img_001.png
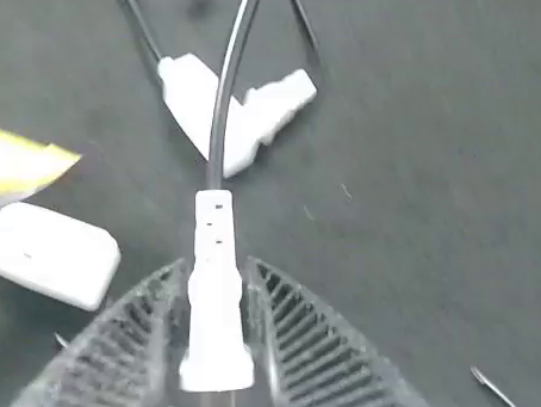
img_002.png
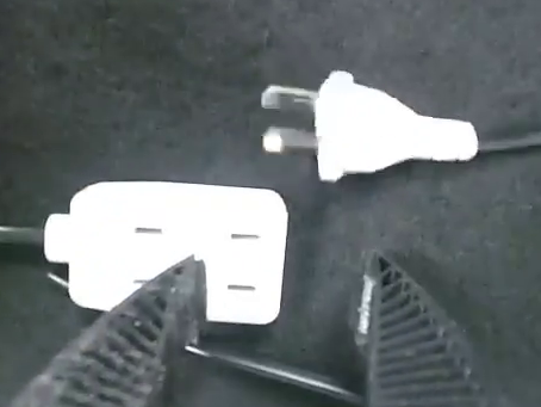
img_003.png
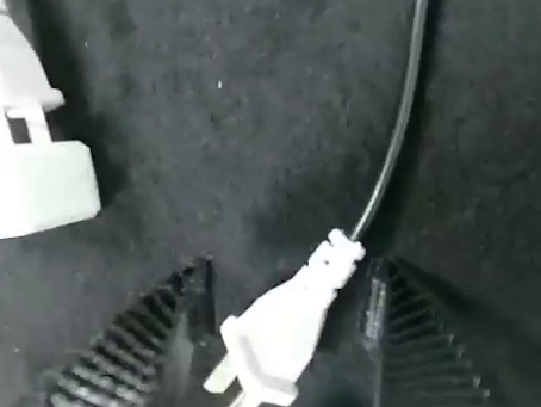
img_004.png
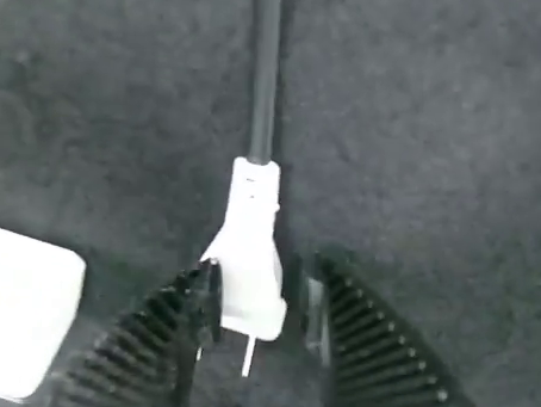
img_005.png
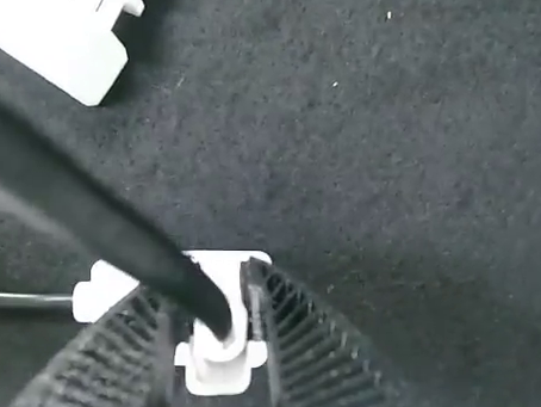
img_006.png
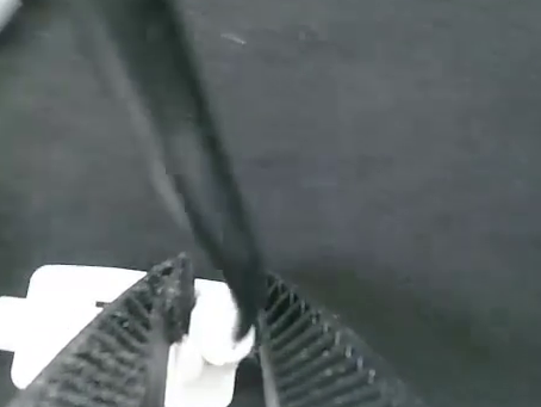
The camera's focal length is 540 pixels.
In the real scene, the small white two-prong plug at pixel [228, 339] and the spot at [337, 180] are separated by 5 cm, point to point.
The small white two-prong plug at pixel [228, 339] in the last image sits 12 cm from the camera.
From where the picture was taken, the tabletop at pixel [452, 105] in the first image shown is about 32 cm away.
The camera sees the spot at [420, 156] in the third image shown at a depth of 12 cm.
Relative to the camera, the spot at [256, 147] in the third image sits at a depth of 13 cm.
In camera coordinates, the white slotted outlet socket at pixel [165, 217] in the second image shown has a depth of 14 cm.
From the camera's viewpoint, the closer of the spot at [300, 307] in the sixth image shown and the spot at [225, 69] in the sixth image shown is the spot at [300, 307] in the sixth image shown.
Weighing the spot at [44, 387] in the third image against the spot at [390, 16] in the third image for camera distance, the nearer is the spot at [44, 387] in the third image.
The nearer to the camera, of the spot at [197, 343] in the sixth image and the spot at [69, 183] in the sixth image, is the spot at [197, 343] in the sixth image.
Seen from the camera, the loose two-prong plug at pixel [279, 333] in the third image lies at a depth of 12 cm.
